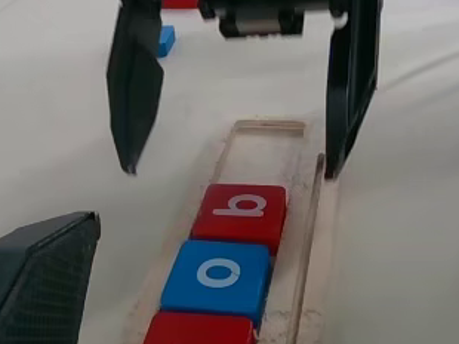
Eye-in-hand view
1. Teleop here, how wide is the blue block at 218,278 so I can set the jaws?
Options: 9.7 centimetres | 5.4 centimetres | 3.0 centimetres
3.0 centimetres
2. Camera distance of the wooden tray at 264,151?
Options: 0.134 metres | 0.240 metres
0.240 metres
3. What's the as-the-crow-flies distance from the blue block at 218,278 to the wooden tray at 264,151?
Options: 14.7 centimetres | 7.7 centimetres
7.7 centimetres
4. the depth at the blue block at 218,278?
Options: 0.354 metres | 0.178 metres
0.178 metres
